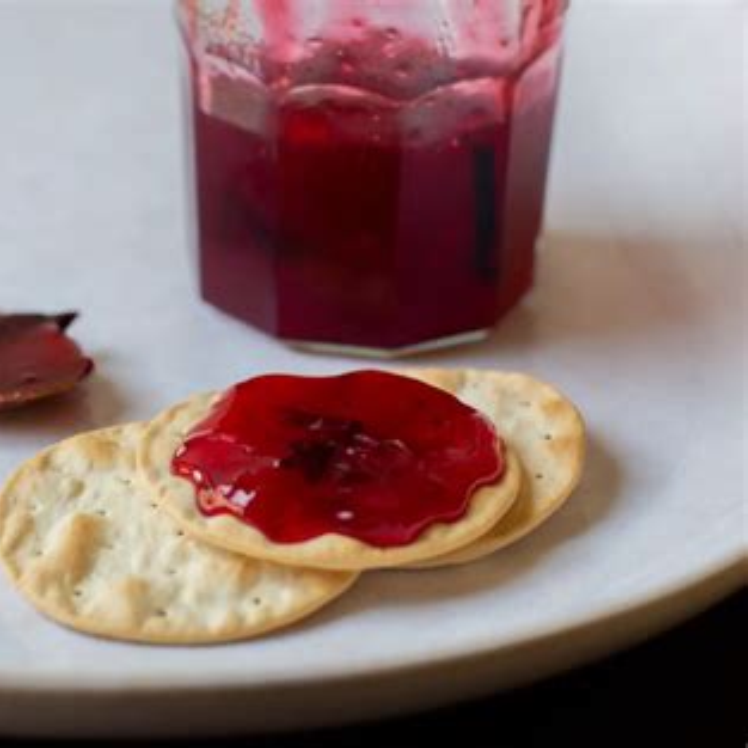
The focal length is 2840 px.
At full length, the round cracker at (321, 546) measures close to 0.06 m.
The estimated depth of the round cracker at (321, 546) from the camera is 0.48 m.
